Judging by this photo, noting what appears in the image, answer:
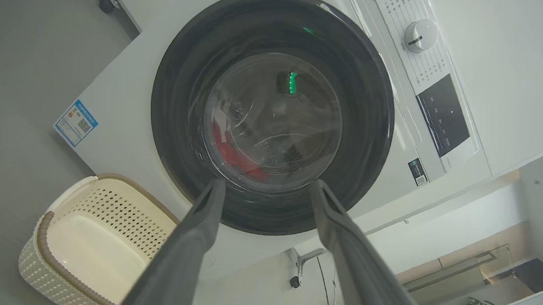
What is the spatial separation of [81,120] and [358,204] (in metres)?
0.67

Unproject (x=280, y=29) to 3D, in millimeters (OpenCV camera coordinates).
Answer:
(17, -220, 390)

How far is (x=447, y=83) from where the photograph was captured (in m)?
0.41

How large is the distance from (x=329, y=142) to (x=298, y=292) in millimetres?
1139

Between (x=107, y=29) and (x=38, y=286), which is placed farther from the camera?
(x=107, y=29)

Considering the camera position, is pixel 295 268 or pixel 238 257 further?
pixel 295 268

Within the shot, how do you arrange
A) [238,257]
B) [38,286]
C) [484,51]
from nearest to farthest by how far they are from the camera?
[38,286]
[238,257]
[484,51]

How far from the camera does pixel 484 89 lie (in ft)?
2.93

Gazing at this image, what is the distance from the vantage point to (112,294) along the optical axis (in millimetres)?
432

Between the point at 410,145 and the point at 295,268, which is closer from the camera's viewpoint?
the point at 410,145

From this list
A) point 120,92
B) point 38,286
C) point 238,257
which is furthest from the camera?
point 238,257

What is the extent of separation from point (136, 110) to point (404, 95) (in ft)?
1.82

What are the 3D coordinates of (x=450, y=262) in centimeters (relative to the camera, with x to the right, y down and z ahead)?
(276.2, 169.8, 308.9)

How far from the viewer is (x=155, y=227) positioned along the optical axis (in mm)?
524

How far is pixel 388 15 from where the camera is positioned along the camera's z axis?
1.244ft

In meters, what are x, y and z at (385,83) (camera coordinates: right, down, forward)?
(0.202, -0.123, 0.383)

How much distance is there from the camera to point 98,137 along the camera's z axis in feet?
1.62

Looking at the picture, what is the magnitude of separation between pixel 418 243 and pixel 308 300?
9.099ft

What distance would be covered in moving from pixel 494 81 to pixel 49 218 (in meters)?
1.46

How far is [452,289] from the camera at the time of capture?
9.957 ft

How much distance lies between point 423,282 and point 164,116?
432.9cm

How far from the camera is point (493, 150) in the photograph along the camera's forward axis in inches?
38.28

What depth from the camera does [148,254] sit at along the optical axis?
0.54 metres
